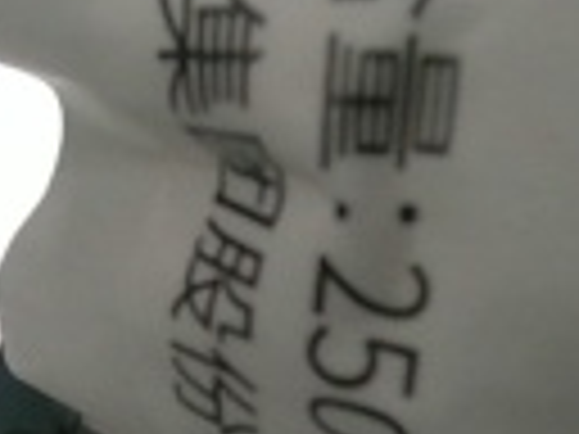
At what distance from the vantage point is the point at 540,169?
0.06m

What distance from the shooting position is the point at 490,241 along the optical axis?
56mm

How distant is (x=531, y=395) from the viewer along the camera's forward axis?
56 mm

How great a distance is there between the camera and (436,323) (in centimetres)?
5.8

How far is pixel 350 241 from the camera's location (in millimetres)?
60

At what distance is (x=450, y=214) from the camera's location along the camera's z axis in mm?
57

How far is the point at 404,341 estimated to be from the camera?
5.9 centimetres
